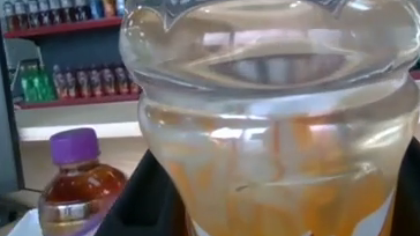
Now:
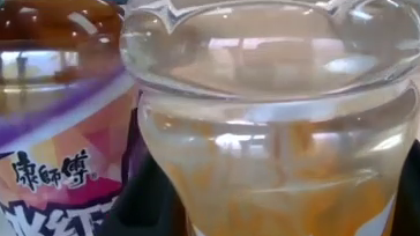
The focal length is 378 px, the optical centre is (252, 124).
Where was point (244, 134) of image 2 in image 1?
moved
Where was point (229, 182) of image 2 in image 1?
moved
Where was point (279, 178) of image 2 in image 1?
moved
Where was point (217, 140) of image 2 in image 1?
moved
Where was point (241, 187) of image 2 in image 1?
moved
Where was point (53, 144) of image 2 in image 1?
out of view
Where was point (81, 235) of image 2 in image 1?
out of view
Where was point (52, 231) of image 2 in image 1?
out of view
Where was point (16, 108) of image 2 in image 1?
out of view
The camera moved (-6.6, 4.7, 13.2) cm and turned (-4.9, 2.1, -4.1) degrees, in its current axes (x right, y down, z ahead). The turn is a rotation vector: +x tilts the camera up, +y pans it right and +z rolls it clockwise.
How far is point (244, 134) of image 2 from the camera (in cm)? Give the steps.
Same point in image 1: it moved, so can't triangulate
Estimated depth ≈ 7.4 cm
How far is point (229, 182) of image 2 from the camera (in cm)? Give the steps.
Same point in image 1: it moved, so can't triangulate
Estimated depth ≈ 7.7 cm
